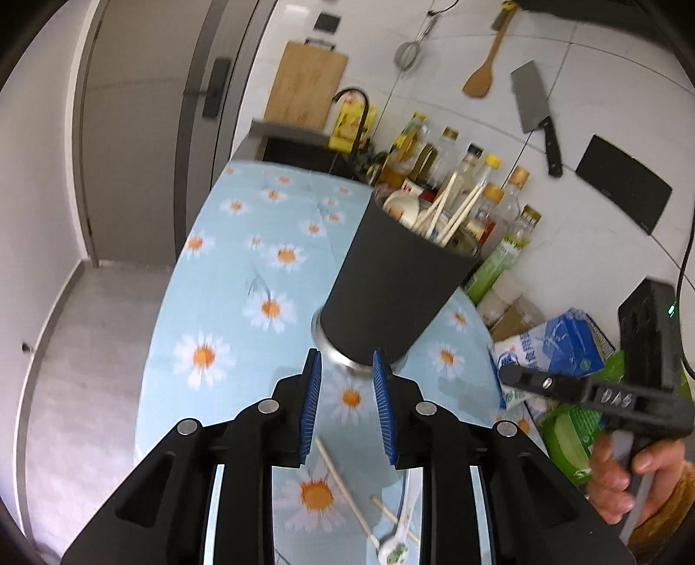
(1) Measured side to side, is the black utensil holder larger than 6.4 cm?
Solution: Yes.
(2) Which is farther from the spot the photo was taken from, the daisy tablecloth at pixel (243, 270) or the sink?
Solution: The sink.
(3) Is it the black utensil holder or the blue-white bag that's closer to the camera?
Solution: The black utensil holder.
